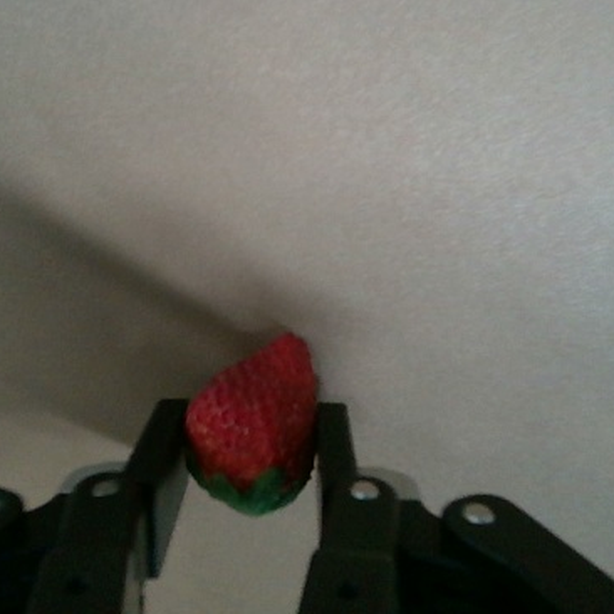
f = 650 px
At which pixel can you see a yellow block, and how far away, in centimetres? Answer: This image doesn't seem to have a yellow block in it.
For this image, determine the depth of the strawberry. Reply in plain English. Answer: Estimated at 13.4 cm.
